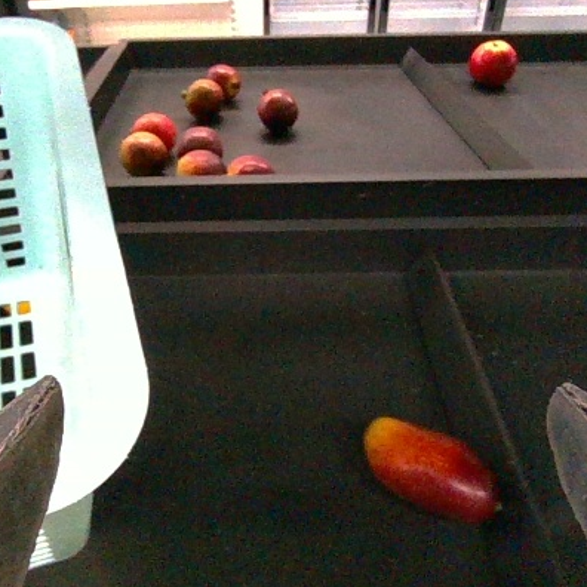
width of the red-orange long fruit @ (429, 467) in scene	64mm.
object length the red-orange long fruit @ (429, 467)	111mm.
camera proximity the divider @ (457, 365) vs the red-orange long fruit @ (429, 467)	The red-orange long fruit.
